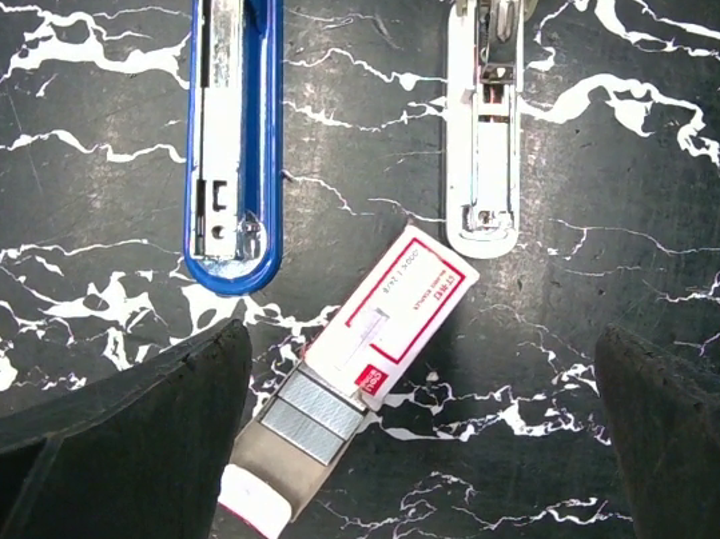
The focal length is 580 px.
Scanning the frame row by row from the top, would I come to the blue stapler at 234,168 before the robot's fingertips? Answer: yes
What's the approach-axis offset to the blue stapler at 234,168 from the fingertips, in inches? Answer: 2.9 in
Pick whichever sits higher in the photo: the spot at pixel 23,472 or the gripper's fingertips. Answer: the gripper's fingertips
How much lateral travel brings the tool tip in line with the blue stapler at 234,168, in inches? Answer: left: 2.6 in
